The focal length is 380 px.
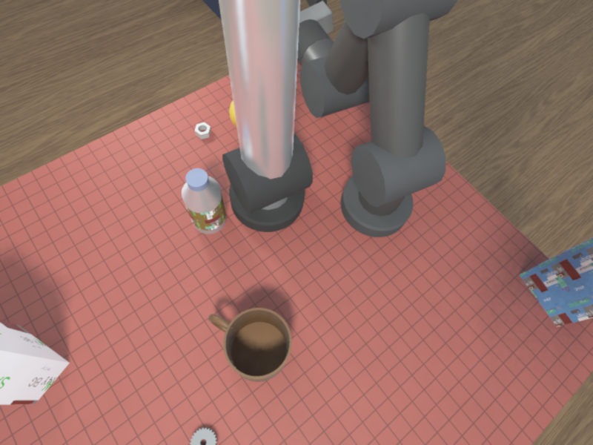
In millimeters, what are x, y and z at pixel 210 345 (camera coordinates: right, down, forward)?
(-127, 183, 559)

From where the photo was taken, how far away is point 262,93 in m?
0.401

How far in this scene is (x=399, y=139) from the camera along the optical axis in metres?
0.496

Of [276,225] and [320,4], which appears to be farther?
[320,4]

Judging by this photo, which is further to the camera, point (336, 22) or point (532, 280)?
point (336, 22)

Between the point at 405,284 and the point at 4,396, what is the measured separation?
560 mm

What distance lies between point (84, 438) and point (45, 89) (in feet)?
4.840

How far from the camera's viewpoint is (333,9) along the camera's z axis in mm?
1828

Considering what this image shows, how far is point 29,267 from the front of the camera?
588 millimetres

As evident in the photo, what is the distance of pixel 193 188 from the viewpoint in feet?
1.719

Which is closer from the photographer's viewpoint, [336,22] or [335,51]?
[335,51]

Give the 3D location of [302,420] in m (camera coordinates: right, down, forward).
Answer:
(0.008, 0.276, 0.526)

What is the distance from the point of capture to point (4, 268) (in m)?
0.584

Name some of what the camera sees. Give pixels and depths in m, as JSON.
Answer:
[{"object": "bottle", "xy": [204, 202], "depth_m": 0.545}, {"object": "mug", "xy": [255, 343], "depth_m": 0.561}, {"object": "nut", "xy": [201, 127], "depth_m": 0.716}]

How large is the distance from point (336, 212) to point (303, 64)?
0.254 m

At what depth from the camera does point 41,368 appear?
1.572ft

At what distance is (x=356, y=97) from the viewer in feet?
2.061

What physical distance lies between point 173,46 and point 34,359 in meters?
1.529
